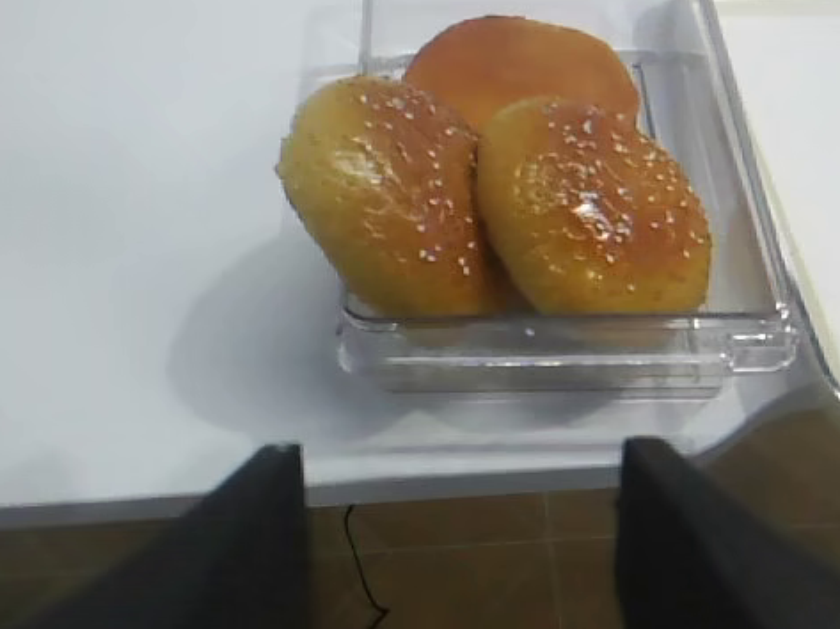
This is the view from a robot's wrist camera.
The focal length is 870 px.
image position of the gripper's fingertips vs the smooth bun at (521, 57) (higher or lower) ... Lower
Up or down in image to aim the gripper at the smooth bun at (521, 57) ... Up
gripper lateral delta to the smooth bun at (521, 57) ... Right by 30 millimetres
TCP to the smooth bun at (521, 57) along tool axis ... 269 millimetres
